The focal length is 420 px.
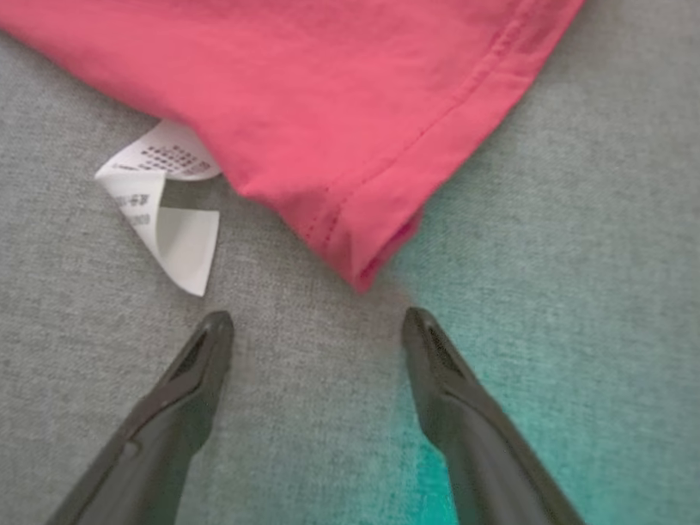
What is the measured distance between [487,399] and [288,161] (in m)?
0.072

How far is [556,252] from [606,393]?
0.117 feet

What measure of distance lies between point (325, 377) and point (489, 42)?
116 millimetres

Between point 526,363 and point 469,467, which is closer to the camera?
point 469,467

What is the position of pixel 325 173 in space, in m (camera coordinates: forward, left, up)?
(0.106, 0.006, 0.022)

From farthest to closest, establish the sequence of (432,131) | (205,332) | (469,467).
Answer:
(432,131), (205,332), (469,467)

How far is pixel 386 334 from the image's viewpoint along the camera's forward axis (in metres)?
0.101

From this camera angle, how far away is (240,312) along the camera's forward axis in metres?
0.097

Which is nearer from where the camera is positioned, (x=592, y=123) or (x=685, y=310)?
(x=685, y=310)

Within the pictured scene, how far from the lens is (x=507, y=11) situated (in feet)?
0.460

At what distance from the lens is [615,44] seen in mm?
149

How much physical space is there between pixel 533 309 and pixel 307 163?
67mm

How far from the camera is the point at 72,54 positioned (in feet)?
0.387

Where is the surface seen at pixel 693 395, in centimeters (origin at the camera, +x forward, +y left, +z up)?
(10.1, -8.0, -3.1)

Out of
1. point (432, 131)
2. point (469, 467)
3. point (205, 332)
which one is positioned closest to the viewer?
point (469, 467)

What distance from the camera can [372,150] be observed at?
0.113m

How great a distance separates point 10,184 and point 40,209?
0.040 feet

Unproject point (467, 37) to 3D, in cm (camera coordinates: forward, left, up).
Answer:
(13.9, -3.6, 7.0)

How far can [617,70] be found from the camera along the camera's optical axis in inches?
5.61

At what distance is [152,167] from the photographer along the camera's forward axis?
10.3cm

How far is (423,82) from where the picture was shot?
0.131 metres

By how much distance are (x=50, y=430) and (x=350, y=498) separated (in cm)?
6.7
